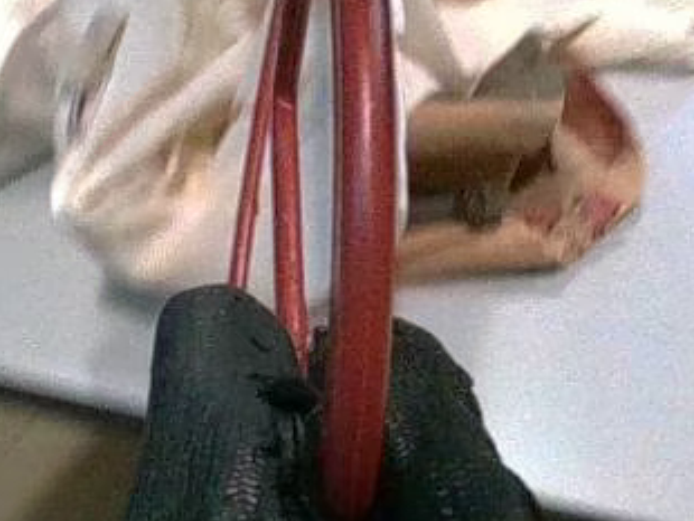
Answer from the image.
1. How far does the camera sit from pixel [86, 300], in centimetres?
~31.7 cm.
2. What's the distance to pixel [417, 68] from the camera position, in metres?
~0.328 m.
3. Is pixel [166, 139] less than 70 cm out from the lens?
Yes.
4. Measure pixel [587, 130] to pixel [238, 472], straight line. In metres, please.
~0.309 m.
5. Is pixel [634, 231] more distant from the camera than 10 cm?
Yes.
